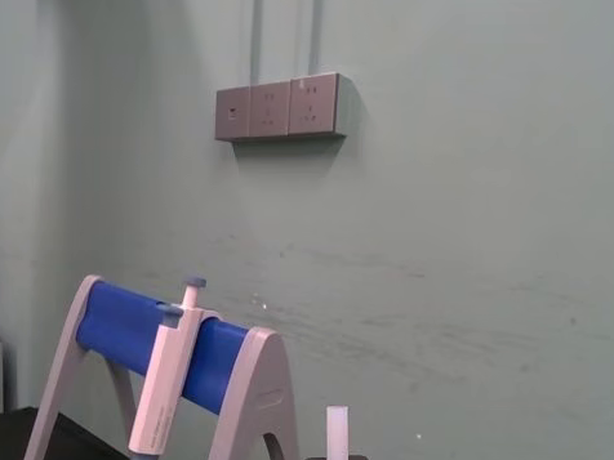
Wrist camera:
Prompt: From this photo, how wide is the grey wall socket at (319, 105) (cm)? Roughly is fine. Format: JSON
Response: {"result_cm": 9}

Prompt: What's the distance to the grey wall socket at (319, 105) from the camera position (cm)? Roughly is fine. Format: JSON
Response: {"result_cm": 76}

